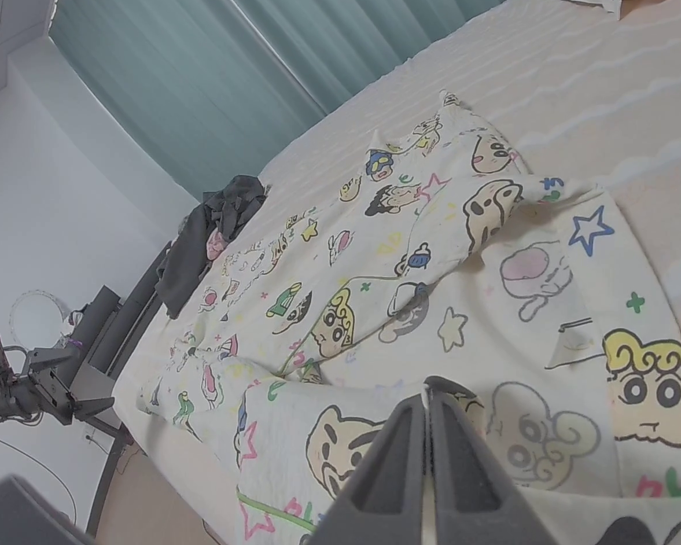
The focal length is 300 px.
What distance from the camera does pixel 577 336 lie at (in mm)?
89

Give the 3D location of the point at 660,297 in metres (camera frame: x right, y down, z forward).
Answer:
(0.112, 0.013, 0.068)

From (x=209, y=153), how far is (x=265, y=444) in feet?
8.05

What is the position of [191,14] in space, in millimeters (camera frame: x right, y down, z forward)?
(-1008, -1480, 1395)

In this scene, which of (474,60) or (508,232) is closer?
(508,232)

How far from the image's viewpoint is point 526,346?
0.10 meters

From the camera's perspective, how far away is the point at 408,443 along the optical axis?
6.8cm

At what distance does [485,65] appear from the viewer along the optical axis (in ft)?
1.21

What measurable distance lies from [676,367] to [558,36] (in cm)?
44.4

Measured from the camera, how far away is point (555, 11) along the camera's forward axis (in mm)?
318

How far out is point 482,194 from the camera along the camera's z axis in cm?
14.8

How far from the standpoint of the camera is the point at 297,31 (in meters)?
1.34

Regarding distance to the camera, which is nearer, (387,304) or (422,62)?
(387,304)

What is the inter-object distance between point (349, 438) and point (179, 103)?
2.47m

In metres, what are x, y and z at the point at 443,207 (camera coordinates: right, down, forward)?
(0.064, -0.041, 0.177)

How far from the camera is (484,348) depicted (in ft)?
0.38

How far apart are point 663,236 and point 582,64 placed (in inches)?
9.51

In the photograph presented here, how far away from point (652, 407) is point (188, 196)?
3.02m

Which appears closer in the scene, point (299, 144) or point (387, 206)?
point (387, 206)

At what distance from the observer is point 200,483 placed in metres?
0.24

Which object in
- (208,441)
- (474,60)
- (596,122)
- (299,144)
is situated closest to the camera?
(596,122)

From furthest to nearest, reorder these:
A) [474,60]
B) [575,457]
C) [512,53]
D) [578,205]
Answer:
[474,60]
[512,53]
[578,205]
[575,457]

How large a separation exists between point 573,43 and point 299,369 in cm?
45.2
